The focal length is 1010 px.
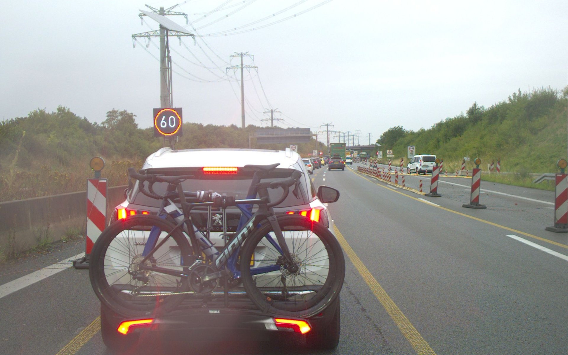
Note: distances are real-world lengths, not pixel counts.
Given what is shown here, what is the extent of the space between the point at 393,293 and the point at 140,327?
17.5ft

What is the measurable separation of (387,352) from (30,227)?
9.04 meters

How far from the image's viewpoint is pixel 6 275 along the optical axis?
41.6 ft

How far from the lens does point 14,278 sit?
12.6m

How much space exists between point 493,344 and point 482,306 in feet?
7.18

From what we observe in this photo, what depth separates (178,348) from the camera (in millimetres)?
6358

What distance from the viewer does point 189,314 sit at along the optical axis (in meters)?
6.38

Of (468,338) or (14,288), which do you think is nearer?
(468,338)

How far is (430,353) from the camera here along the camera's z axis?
7860 mm

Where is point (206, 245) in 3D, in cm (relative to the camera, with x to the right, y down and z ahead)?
(-50, 47, 669)

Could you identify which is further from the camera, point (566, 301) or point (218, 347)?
point (566, 301)

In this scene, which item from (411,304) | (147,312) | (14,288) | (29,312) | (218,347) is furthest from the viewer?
(14,288)

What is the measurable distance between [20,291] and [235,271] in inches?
211

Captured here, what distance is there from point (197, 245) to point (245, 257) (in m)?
0.40

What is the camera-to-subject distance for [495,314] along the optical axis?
983cm

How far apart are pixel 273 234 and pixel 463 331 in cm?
300

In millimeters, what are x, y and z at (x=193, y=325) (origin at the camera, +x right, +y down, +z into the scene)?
(-556, 942, 6319)

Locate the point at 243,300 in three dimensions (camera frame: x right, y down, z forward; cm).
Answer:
(-25, 82, 662)

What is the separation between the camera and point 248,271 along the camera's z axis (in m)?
6.42

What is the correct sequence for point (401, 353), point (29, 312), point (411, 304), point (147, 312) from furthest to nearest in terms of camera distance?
1. point (411, 304)
2. point (29, 312)
3. point (401, 353)
4. point (147, 312)

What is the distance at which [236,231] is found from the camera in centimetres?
657

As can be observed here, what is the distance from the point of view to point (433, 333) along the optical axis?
8896mm

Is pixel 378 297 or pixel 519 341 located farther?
pixel 378 297
